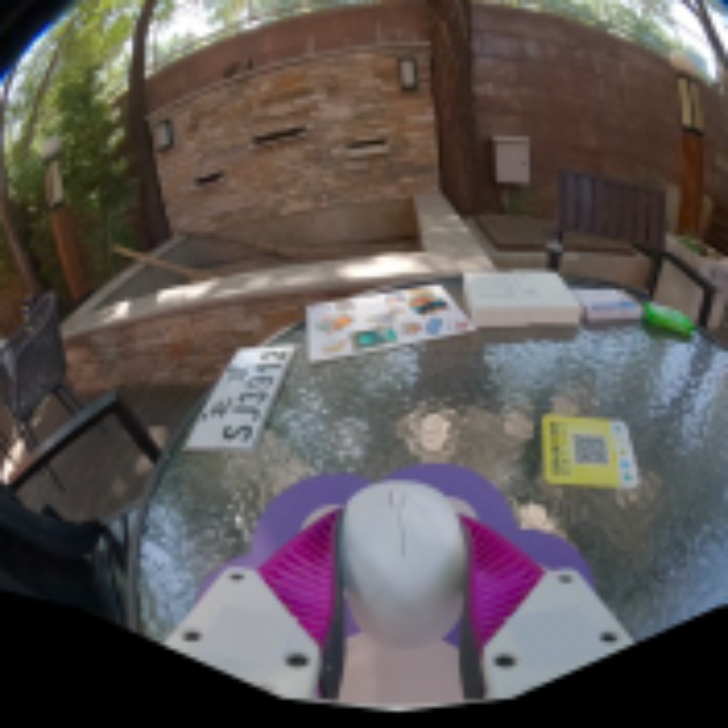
Point column 332, row 101 is further than point column 241, row 291 by how much?
1. 0.5 meters
2. 1.0 meters
3. 1.7 meters
4. 3.2 meters
2.
Say the depth of point column 605, row 146.
1. 4.8 meters
2. 2.4 meters
2.
the depth at point column 337, row 150?
1. 1.5 meters
2. 2.7 meters
3. 4.6 meters
2.
